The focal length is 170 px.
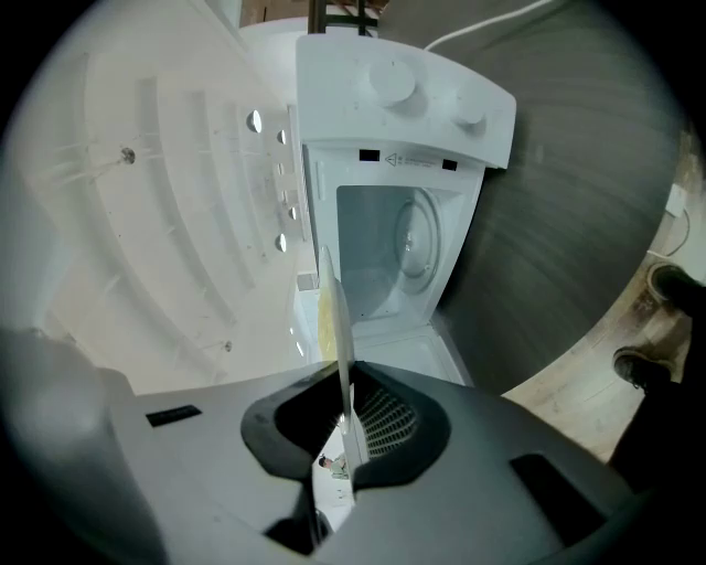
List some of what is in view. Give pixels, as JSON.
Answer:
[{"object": "plate", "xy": [334, 320]}]

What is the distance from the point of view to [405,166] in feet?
0.531

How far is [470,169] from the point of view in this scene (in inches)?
6.72

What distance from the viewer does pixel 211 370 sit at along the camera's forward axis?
257.3cm

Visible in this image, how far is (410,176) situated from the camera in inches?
6.76

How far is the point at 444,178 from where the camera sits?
178 mm

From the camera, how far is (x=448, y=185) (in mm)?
188

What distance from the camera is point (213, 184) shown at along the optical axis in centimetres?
273.3
